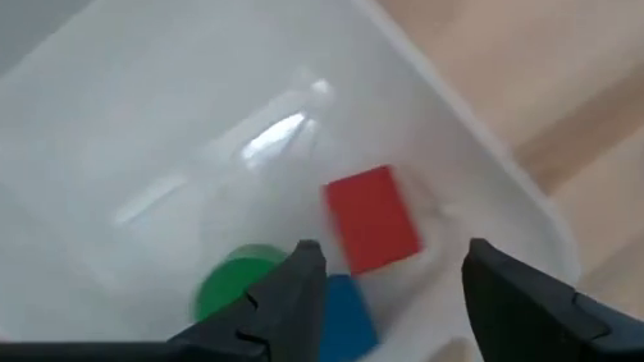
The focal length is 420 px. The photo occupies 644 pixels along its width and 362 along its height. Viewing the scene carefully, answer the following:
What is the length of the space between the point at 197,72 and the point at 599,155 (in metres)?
0.193

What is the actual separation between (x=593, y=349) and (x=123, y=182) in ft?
0.581

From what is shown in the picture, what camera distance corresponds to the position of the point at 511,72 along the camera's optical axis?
19.1 centimetres

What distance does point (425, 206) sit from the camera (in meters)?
0.188

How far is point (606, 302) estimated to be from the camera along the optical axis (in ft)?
0.634

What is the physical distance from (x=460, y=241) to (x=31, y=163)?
7.38 inches

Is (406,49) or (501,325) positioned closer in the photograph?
(501,325)

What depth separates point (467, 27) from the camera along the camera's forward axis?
0.190m

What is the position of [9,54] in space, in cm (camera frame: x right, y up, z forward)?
(-12.0, 4.9, 17.0)

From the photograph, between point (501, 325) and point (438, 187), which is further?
point (438, 187)

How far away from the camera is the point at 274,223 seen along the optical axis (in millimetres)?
185

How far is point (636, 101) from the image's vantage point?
194 mm

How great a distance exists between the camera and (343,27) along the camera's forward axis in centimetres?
18.6

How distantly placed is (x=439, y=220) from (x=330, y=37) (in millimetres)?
96

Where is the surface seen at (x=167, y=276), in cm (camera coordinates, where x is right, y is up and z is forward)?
(-6.6, -4.1, 18.2)

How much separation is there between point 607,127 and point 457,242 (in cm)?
9.5

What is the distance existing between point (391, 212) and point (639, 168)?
135 millimetres

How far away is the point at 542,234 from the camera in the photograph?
192 mm

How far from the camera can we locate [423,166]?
188mm

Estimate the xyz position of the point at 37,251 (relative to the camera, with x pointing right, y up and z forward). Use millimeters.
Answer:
(-112, -28, 172)

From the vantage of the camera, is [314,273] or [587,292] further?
[587,292]
